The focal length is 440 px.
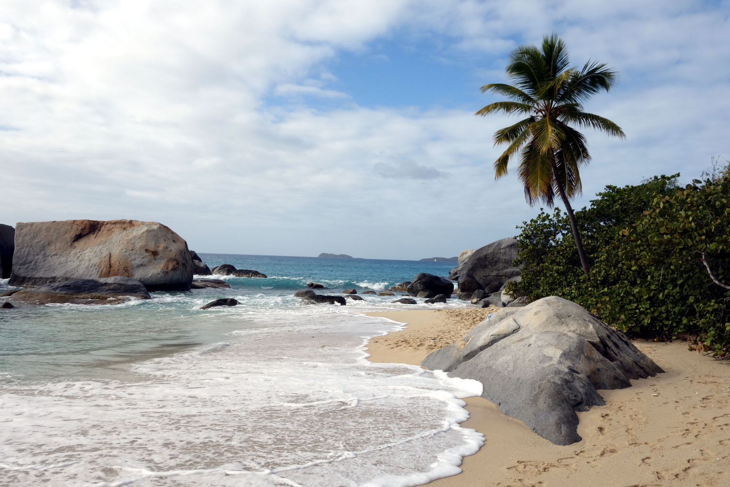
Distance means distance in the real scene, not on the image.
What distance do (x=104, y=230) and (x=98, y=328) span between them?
44.6 ft

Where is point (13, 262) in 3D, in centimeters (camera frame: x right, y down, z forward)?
(-1793, 94, 2288)

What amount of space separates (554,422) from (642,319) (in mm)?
4830

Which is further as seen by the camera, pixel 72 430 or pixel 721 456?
pixel 72 430

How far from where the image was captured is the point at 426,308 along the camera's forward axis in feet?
67.9

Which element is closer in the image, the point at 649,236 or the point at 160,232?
the point at 649,236

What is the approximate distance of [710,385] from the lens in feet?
17.6

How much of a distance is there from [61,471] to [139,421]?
1136mm

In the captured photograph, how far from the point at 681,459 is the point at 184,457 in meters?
4.07

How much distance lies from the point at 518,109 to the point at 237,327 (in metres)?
10.9

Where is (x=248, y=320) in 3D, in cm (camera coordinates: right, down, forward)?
(-378, 252, 1451)

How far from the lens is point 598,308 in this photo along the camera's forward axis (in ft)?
30.5

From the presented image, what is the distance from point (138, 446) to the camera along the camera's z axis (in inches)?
158

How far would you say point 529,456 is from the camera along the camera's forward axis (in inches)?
151

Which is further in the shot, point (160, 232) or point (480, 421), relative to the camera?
point (160, 232)

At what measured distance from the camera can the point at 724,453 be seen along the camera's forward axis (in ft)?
11.5

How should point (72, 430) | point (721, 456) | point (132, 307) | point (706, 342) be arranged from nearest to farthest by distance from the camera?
point (721, 456) → point (72, 430) → point (706, 342) → point (132, 307)

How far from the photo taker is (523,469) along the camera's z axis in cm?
359

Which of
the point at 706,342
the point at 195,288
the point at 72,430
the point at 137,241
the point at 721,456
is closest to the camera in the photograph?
the point at 721,456

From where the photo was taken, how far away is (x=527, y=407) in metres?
4.80

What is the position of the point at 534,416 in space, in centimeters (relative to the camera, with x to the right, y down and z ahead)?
(177, 181, 460)

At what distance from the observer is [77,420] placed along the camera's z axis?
471 centimetres

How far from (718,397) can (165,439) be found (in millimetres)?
5834
